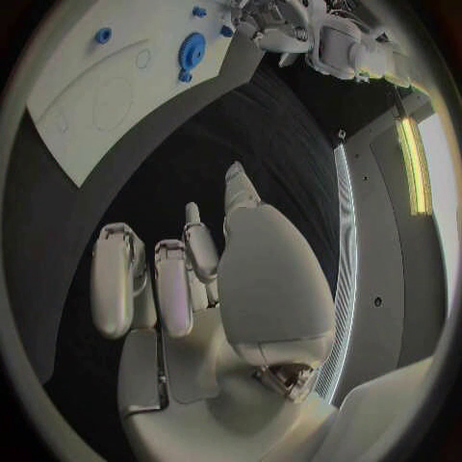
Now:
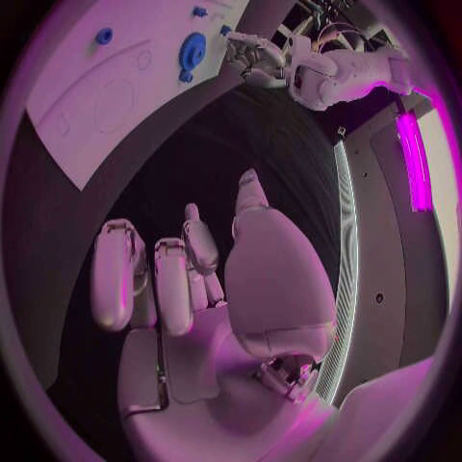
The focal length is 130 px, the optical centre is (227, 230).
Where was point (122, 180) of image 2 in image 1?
[121, 178]
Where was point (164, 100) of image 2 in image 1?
[163, 99]
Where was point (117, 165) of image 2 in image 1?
[116, 163]
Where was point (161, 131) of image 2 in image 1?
[160, 130]
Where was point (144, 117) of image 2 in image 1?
[143, 116]
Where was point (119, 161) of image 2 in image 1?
[118, 159]
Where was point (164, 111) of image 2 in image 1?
[163, 110]
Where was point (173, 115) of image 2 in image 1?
[172, 114]
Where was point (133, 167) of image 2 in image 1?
[131, 166]
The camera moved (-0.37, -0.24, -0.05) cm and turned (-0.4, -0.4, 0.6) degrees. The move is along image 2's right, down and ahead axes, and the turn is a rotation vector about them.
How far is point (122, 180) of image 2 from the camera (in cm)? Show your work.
Match in image 1: (121, 178)
Lens distortion: too large to triangulate
Depth by eye ≈ 20.5 cm
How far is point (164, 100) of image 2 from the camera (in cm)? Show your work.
Match in image 1: (163, 99)
Lens distortion: too large to triangulate
Depth by eye ≈ 17.8 cm
